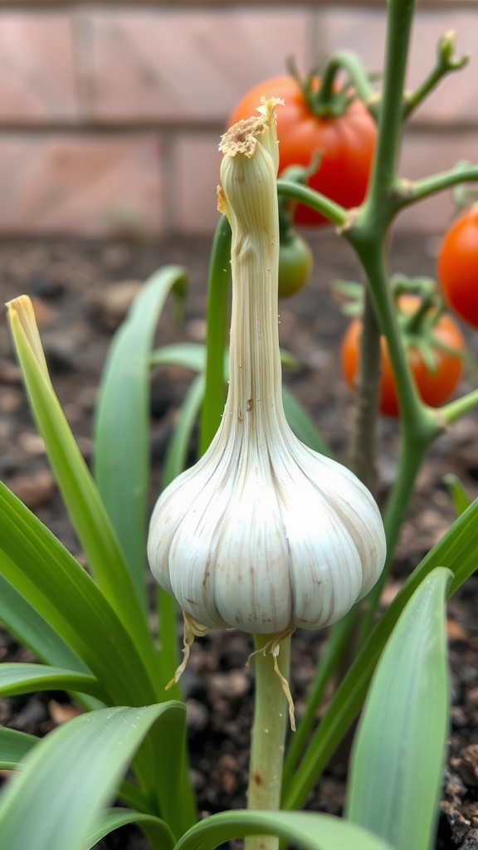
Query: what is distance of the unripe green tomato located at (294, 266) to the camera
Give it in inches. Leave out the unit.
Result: 16.8
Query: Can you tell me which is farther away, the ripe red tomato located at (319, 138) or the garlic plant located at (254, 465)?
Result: ripe red tomato
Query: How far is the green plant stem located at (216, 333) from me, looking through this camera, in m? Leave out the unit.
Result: 0.386
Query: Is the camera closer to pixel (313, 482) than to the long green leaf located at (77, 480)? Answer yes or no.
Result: yes
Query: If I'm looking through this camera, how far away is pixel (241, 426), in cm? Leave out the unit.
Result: 33.2
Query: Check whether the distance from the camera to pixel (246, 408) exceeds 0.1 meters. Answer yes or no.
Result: yes
